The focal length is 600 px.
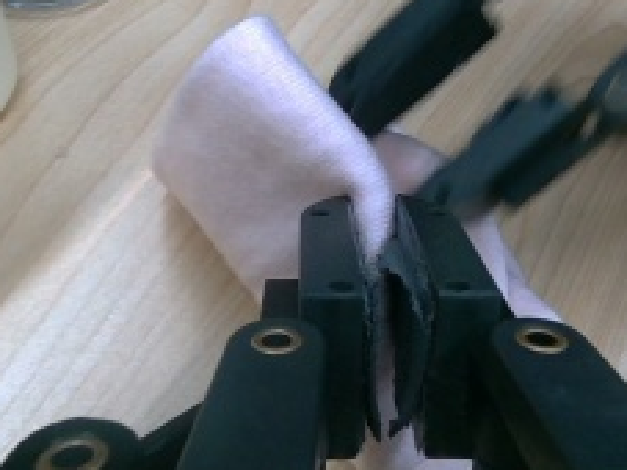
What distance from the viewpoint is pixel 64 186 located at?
158 millimetres

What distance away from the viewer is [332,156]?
0.091 m

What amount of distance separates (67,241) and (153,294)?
1.03 inches

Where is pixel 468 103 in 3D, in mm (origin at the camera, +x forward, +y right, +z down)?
(194, 50, -42)

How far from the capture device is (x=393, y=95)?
12.9 cm

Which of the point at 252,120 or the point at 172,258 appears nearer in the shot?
the point at 252,120

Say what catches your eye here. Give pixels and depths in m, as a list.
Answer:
- cloth (269, 161): 0.096 m

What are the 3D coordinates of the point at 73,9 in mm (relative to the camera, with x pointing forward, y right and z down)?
(197, -77, -72)

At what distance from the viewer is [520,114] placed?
113 mm

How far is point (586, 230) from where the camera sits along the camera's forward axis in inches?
6.66

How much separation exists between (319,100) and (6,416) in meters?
0.093

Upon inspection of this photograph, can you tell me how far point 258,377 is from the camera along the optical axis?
62mm

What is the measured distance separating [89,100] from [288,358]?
0.449 feet

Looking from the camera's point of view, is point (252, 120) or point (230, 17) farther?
point (230, 17)

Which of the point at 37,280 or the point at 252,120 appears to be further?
the point at 37,280

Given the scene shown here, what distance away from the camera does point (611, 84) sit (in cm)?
10.8

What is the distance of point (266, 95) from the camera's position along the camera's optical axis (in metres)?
0.090

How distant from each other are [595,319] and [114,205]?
128 mm
